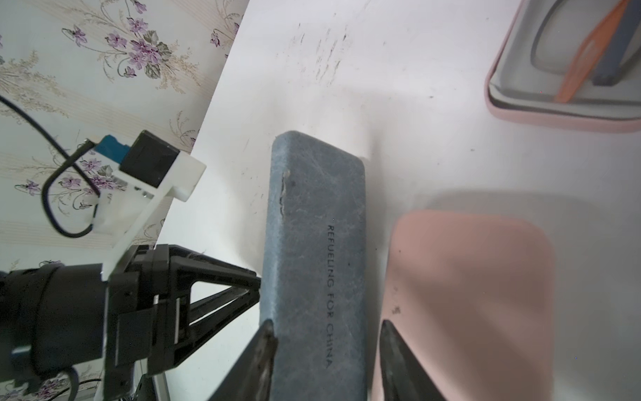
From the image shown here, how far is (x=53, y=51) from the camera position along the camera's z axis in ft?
1.123

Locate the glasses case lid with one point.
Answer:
(311, 215)

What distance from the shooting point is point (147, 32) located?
39.4 cm

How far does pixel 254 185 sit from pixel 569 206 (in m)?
0.262

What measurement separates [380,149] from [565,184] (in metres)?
0.101

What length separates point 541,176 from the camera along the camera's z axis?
117 mm

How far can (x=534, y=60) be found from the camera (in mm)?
127

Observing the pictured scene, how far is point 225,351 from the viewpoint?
259mm

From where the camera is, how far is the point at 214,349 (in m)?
0.274

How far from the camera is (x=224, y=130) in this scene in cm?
37.3

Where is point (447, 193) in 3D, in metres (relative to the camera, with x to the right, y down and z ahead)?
(0.077, -0.004, 0.143)

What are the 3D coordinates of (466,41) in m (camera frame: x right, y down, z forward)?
(0.095, -0.097, 0.153)

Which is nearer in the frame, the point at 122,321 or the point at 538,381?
the point at 538,381

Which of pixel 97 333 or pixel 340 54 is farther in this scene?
pixel 340 54

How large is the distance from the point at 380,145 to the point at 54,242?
58.5 centimetres

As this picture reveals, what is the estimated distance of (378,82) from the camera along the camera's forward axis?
0.630 feet

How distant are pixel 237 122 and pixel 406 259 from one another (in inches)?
12.26

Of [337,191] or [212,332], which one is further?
[212,332]
